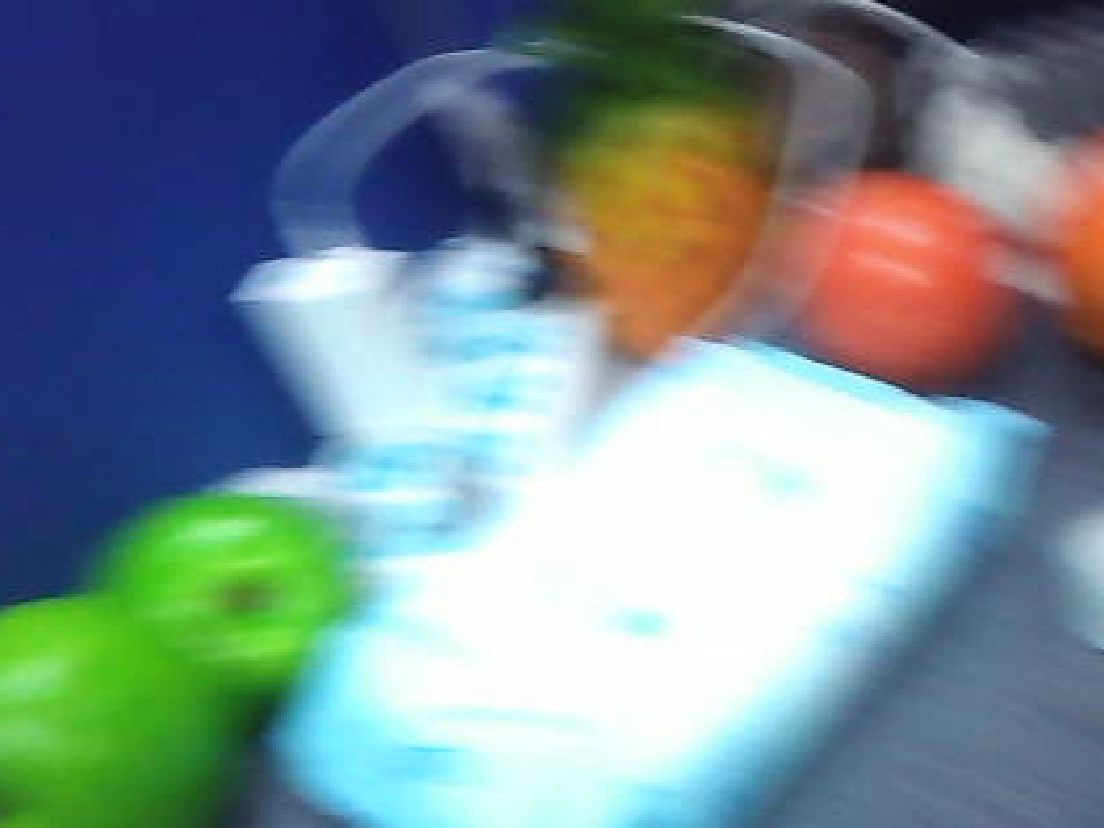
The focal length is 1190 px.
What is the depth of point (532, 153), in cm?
54.9
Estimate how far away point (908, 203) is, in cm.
41.6
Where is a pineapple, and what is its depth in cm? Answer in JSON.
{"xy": [658, 145], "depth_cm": 47.2}
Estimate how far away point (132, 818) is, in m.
0.308
